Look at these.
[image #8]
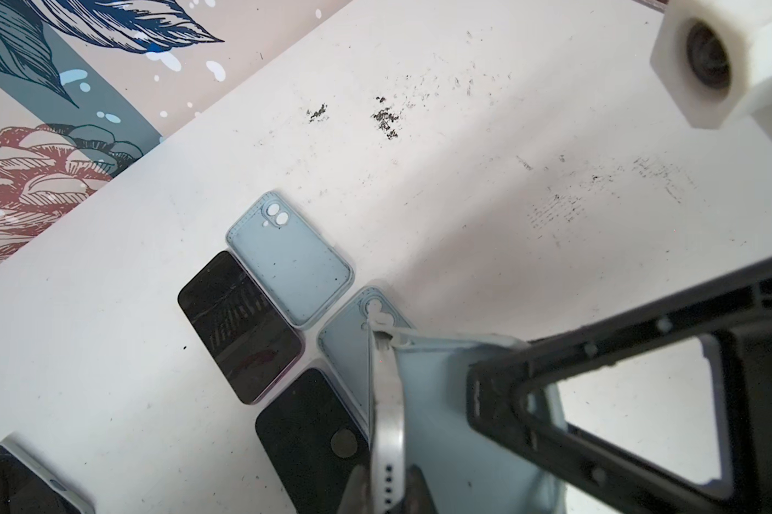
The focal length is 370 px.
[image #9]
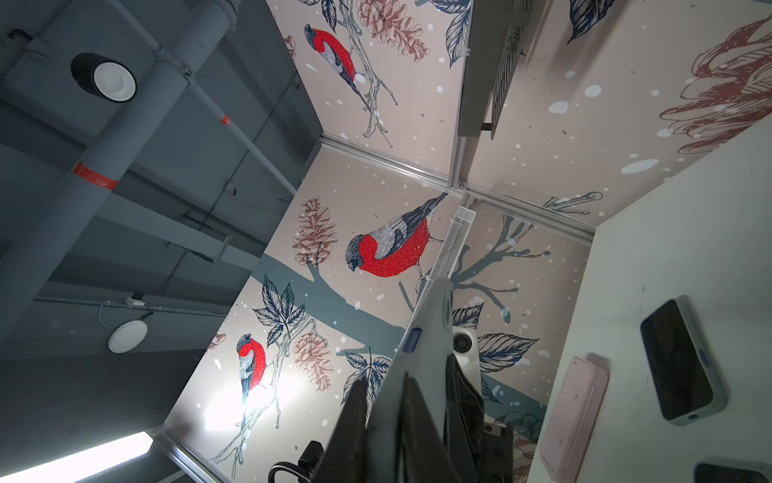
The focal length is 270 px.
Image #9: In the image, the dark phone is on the right.
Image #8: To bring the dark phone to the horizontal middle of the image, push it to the right.
